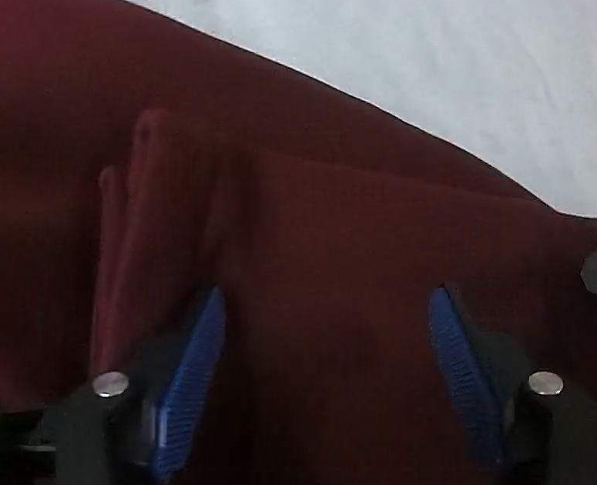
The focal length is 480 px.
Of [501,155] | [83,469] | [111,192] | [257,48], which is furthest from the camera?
[501,155]

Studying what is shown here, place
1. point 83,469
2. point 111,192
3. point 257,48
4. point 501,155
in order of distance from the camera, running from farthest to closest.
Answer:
point 501,155 → point 257,48 → point 111,192 → point 83,469

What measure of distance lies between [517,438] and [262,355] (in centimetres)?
9.2

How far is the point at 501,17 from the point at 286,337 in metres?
0.29

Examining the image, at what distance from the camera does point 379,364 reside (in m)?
0.16

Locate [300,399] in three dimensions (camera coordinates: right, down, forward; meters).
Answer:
(0.000, 0.051, 0.149)

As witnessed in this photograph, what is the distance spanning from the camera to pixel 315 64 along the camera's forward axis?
204 millimetres

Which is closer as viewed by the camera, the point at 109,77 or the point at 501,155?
the point at 109,77

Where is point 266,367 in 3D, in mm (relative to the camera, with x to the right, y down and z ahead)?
(-10, 40, 148)

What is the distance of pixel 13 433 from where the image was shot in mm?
71

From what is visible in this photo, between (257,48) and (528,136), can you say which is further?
(528,136)

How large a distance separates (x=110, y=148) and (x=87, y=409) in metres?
0.10

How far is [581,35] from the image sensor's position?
14.76 inches

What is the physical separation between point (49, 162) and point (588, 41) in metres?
0.47

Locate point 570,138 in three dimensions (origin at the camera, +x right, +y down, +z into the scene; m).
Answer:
(0.192, -0.068, 0.290)

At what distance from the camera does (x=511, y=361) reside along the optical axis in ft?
0.29

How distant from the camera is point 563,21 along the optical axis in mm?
364

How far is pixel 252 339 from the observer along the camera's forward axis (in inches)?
5.83

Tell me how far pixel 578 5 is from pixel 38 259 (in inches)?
21.46

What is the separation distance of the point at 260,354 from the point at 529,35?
32.2cm

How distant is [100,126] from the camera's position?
152mm

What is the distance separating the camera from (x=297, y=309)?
6.14 inches

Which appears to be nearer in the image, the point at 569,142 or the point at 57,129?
the point at 57,129
